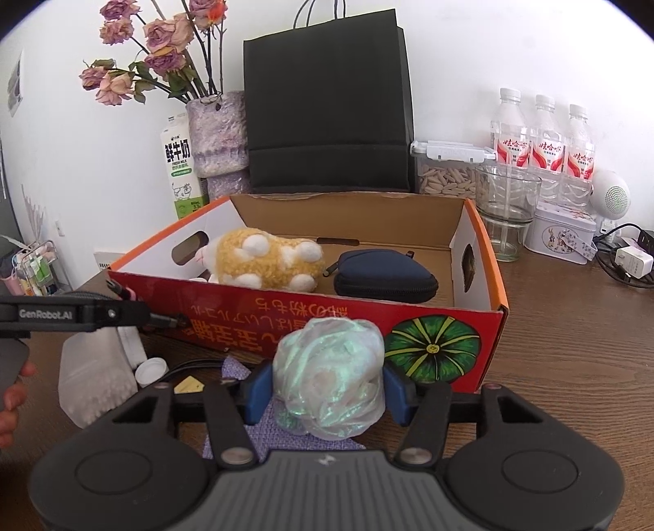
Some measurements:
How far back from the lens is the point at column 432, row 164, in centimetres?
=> 36.2 cm
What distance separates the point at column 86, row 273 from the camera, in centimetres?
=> 112.5 cm
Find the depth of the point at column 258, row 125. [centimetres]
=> 41.2 cm
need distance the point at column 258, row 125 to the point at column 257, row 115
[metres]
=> 0.016 m
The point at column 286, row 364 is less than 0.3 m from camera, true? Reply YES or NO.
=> YES
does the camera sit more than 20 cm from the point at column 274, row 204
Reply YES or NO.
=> YES
